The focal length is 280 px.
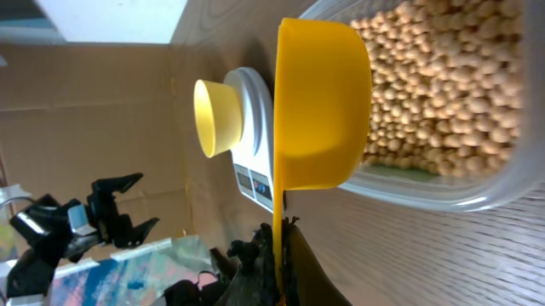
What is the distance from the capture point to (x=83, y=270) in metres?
1.059

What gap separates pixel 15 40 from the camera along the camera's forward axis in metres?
0.919

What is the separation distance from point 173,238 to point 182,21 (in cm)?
86.3

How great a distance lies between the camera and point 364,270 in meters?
0.275

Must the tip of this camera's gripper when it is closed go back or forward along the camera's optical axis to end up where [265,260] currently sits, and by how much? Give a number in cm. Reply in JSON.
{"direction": "back", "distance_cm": 2.0}

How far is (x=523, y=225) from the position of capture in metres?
0.154

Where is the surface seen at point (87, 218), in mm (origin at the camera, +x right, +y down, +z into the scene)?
(-302, 110, 453)

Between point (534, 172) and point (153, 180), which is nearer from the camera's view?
point (534, 172)

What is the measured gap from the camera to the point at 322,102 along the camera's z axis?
91mm

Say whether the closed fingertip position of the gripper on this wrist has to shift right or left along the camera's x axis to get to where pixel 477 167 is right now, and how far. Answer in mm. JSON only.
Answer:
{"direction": "right", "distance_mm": 89}

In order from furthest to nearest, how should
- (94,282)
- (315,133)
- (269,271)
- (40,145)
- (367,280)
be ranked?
(94,282) > (40,145) > (367,280) > (315,133) > (269,271)

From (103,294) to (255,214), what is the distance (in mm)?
966

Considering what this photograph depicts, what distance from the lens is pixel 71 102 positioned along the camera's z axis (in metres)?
0.999

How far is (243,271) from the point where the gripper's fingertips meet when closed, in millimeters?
27

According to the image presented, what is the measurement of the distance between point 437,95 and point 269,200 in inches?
12.00

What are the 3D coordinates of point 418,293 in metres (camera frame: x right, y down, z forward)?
(0.121, 0.116, 0.222)

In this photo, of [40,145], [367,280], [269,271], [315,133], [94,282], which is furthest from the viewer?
[94,282]

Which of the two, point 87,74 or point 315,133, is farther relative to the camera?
point 87,74

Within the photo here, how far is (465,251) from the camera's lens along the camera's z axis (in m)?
0.184

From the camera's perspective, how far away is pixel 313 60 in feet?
0.297

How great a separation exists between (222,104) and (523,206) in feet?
1.058

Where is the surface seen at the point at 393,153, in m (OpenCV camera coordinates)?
(0.075, 0.001, 0.166)

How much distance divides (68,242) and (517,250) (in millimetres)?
639

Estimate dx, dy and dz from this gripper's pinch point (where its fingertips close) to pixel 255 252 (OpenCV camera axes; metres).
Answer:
(-0.004, -0.006, -0.015)

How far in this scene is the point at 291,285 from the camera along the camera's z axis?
6.2cm

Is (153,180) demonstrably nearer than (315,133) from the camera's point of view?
No

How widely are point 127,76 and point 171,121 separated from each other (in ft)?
0.772
